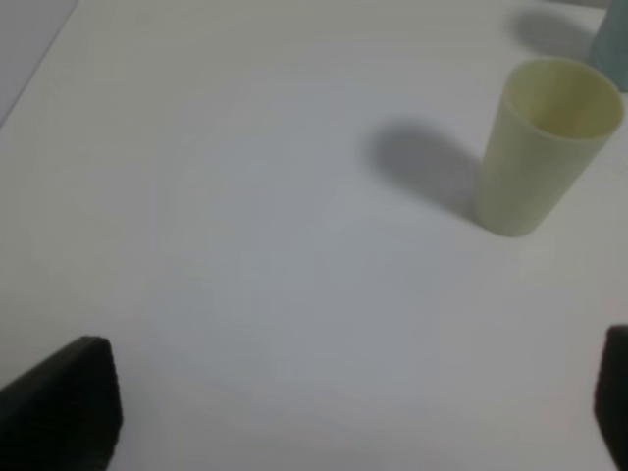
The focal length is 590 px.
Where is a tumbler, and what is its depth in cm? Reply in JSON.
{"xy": [540, 158], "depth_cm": 31.6}
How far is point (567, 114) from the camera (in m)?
0.34
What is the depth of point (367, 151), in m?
0.43
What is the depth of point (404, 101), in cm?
47.0
